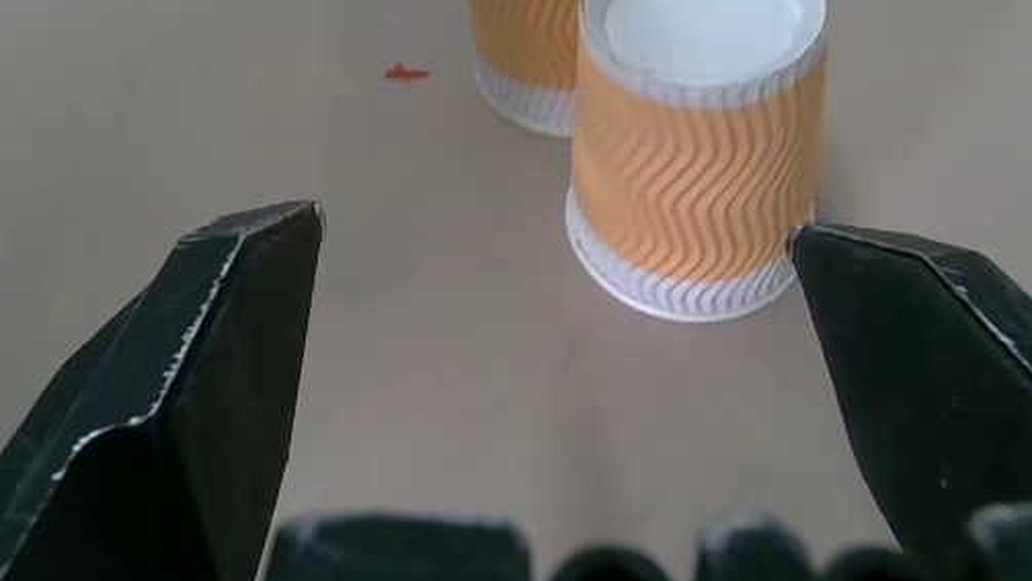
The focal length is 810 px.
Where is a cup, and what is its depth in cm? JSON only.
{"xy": [702, 54], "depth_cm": 17.5}
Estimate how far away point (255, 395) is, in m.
0.074
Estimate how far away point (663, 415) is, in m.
0.213
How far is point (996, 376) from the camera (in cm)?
6.6
